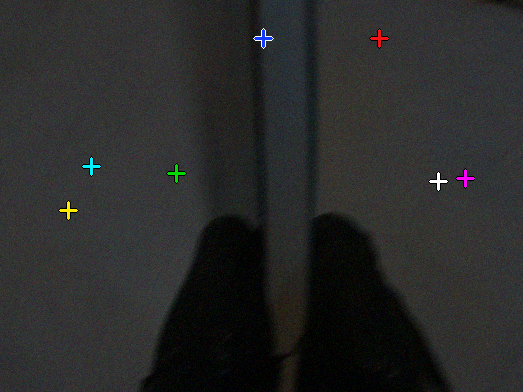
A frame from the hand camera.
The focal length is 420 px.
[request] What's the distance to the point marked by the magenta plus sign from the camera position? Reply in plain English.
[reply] That's 35.6 cm.
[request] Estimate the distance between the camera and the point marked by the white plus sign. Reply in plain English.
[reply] Maybe 35.3 cm.
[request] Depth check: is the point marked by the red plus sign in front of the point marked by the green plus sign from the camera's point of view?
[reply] no
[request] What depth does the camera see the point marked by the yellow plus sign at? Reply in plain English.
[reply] The point marked by the yellow plus sign sits about 32.7 cm away.
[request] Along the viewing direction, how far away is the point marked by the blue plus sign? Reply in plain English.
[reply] Looks like 6.9 cm.
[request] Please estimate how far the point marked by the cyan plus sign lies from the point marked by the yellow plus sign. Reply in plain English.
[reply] I get 5.5 cm.
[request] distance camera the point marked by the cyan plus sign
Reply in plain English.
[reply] I'd say 36.6 cm.
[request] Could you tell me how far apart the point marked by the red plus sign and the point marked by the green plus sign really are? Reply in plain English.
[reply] My estimate is 35.0 cm.
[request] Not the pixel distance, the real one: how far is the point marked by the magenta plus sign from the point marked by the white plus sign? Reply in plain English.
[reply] About 2.4 cm.
